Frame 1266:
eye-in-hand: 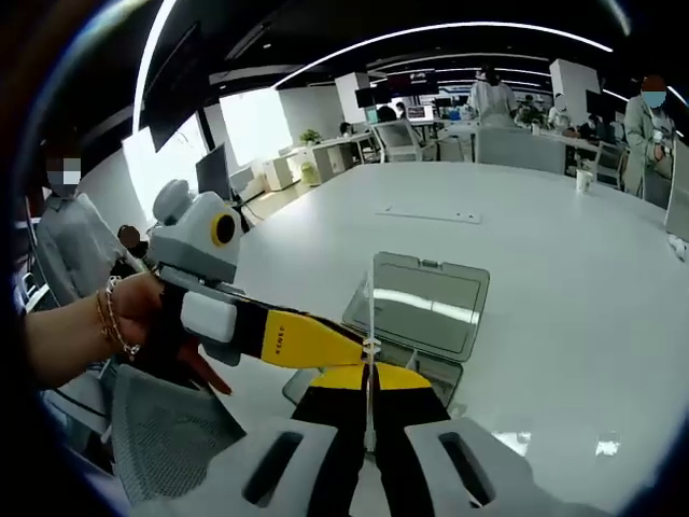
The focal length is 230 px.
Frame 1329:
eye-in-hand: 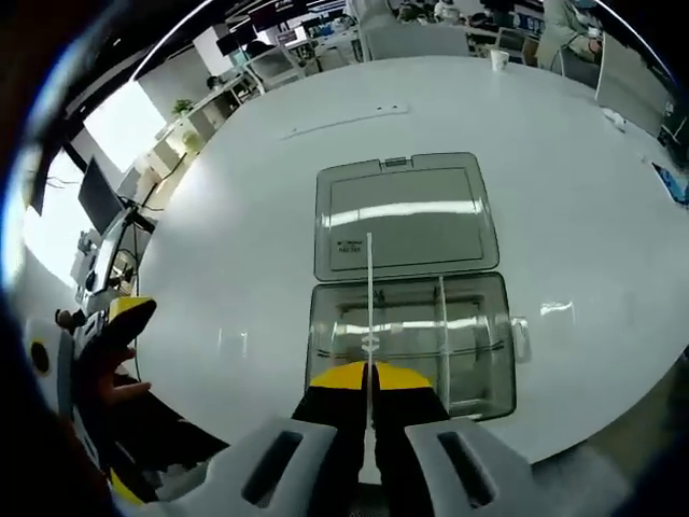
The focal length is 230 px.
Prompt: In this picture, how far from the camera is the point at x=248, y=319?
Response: about 24.6 cm

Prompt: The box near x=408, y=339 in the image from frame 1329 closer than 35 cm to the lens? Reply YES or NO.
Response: YES

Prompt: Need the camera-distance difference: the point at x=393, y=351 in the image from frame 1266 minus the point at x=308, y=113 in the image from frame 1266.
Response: about -424.3 cm

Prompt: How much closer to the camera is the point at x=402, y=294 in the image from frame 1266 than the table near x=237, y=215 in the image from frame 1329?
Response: 6.0 cm

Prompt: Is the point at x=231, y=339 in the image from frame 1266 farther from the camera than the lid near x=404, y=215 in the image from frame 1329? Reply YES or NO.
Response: NO

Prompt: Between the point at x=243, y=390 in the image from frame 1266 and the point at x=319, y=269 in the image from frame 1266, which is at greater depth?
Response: the point at x=319, y=269 in the image from frame 1266

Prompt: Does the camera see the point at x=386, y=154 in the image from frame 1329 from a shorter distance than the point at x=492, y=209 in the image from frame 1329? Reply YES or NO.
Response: NO

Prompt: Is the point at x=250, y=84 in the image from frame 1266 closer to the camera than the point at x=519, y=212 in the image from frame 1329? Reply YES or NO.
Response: NO

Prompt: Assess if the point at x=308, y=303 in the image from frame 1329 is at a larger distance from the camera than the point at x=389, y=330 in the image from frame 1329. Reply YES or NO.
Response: YES

